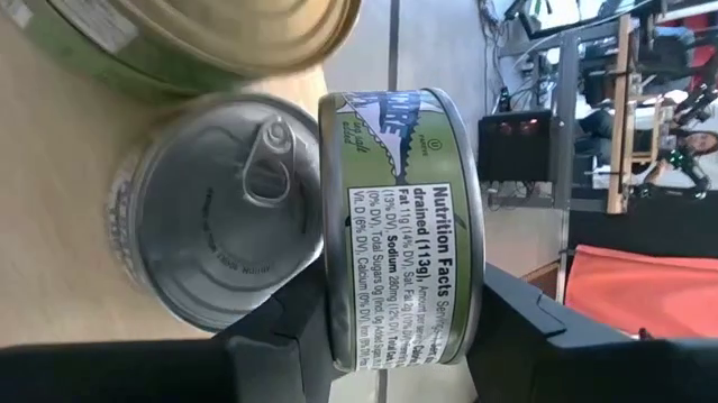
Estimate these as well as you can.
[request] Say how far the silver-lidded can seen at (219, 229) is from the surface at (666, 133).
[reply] 399.7 cm
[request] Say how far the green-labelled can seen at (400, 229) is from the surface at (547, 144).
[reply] 259.3 cm
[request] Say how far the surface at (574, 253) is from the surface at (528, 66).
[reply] 217.2 cm
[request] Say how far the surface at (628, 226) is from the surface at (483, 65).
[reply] 238.1 cm
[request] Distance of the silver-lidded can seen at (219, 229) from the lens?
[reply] 11.4 cm
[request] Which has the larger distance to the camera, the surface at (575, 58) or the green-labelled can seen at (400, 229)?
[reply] The surface at (575, 58)
